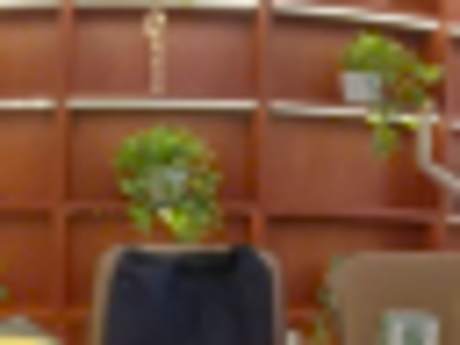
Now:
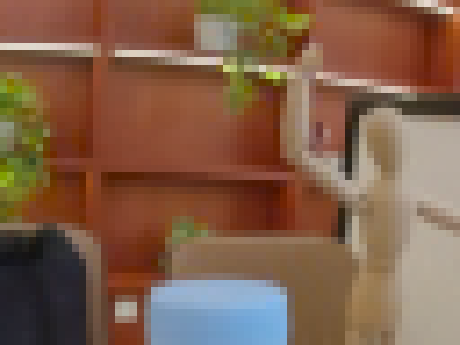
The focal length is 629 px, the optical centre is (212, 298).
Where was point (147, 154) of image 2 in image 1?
[304, 198]
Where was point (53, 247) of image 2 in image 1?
[246, 261]
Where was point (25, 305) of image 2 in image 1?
[222, 305]
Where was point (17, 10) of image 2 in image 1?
[181, 71]
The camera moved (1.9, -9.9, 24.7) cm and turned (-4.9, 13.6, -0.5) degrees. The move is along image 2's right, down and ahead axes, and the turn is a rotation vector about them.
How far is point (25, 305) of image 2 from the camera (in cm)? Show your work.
In image 1: (222, 305)
Lens distortion: too large to triangulate
Depth: about 91.0 cm
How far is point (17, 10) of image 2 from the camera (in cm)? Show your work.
In image 1: (181, 71)
Lens distortion: too large to triangulate
Depth: about 209.9 cm
